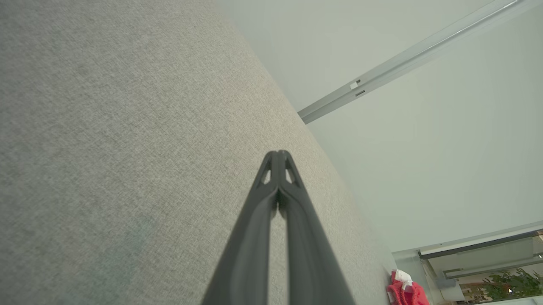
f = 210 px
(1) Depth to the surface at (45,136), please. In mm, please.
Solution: Its depth is about 112 mm.
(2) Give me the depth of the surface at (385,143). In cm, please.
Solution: It's roughly 80.2 cm from the lens.
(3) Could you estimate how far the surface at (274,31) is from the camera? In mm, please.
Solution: The surface at (274,31) sits about 666 mm away.
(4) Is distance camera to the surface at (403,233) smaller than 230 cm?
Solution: yes
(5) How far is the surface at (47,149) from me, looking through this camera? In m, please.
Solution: Roughly 0.111 m.
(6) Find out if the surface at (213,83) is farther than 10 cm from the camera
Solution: yes
